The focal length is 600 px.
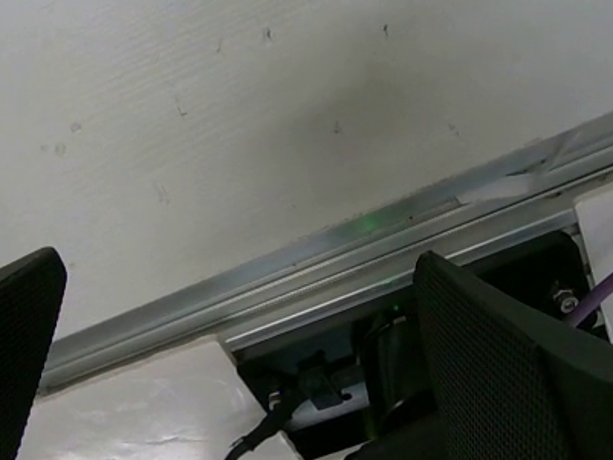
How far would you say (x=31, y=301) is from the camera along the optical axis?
127 millimetres

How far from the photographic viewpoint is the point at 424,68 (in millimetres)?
270

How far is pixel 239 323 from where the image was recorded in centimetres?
34.7

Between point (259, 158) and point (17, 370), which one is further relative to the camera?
point (259, 158)

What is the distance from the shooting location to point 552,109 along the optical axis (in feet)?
0.94

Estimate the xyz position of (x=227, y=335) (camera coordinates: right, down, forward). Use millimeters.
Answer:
(-47, 61, 350)

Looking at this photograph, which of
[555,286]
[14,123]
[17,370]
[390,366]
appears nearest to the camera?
[17,370]

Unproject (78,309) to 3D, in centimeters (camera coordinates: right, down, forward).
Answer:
(-12.8, 4.5, 33.1)

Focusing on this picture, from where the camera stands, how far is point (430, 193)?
308 millimetres

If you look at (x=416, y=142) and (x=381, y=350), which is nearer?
(x=416, y=142)

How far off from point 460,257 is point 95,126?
20.1 cm

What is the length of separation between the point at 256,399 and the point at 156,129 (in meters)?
0.19

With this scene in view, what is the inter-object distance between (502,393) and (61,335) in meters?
0.30

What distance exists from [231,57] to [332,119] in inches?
2.19

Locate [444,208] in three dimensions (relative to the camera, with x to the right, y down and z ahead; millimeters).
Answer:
(71, -11, 316)

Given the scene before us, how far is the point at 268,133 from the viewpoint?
282 mm

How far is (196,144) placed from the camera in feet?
0.93

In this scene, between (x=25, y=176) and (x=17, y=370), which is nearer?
(x=17, y=370)

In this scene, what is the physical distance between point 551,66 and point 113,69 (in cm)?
19.7

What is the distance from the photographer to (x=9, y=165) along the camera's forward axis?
0.918ft

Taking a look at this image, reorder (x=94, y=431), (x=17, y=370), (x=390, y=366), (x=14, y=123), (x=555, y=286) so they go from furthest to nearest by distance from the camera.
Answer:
(x=94, y=431)
(x=555, y=286)
(x=390, y=366)
(x=14, y=123)
(x=17, y=370)

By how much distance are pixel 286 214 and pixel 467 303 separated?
7.74 inches

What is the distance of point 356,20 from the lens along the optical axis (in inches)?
10.08
